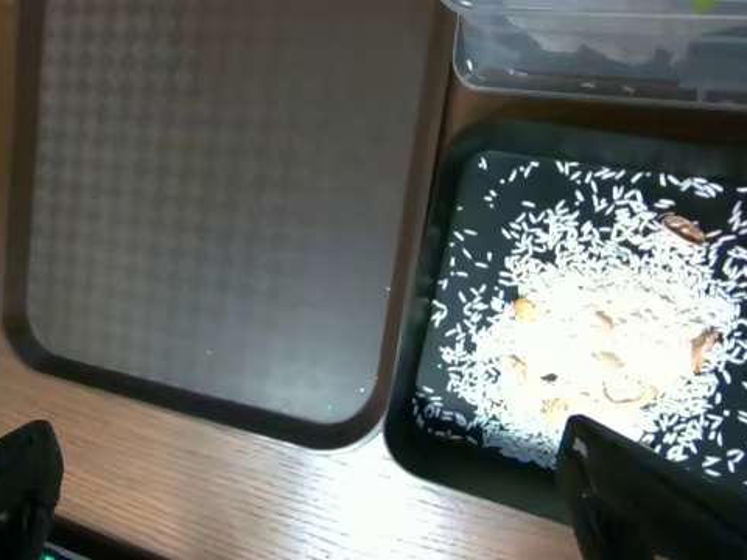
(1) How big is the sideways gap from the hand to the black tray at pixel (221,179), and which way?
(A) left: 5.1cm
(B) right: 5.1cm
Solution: (A)
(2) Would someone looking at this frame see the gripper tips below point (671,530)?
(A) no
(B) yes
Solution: (A)
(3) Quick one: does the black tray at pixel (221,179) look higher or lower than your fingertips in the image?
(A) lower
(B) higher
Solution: (B)
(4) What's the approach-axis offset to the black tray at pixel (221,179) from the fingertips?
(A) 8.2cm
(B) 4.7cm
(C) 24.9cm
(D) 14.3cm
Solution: (C)
